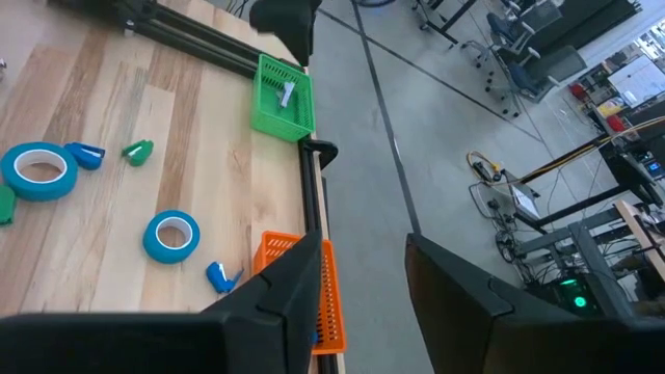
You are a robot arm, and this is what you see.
**Question:** Which way does the blue tape roll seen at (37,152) need to move, left or right, to be horizontally centred in the photo? Return JSON.
**Answer:** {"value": "right"}

**Question:** Relative to the gripper, is the orange bin seen at (277,242) positioned on the left or the right in this image? Return JSON.
**Answer:** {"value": "left"}

**Question:** Down or up in the picture: which way must the orange bin seen at (277,242) go to end up at the blue tape roll? Return JSON.
**Answer:** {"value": "up"}

